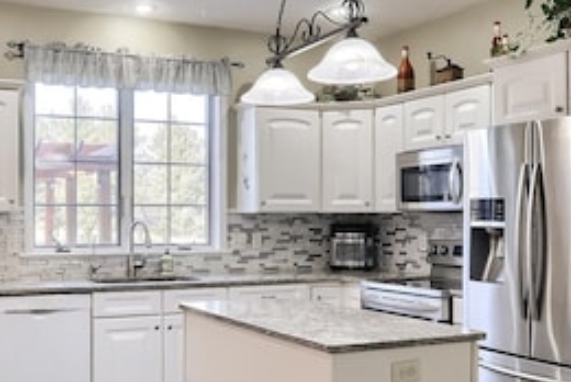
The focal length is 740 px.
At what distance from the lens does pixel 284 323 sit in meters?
2.77

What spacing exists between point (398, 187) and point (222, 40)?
167 cm

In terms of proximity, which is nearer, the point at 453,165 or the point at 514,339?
the point at 514,339

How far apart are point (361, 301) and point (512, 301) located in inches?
56.2

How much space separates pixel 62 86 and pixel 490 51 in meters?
2.76

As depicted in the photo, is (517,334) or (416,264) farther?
(416,264)

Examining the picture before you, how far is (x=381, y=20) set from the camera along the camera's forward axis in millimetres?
5493

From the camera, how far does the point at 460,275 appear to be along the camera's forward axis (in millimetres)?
4829

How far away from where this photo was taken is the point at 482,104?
15.1 feet

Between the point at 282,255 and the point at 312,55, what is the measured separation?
157 centimetres

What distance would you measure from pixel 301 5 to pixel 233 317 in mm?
2689

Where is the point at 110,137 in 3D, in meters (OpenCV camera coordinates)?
(-1.23, -0.38, 5.10)

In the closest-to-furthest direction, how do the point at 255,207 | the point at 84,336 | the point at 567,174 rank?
the point at 567,174 → the point at 84,336 → the point at 255,207

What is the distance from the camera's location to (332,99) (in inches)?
224

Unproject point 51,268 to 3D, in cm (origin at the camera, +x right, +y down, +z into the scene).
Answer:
(-157, 52, 479)

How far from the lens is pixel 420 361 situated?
100 inches

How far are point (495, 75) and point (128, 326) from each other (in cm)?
255

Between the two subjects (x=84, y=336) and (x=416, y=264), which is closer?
(x=84, y=336)

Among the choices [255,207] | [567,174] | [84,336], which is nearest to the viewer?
[567,174]

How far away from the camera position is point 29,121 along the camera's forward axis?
4.76 m

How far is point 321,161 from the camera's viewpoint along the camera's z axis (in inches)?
215

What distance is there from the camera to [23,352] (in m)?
4.15

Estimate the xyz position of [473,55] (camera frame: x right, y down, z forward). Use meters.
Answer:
(1.21, -0.88, 5.12)
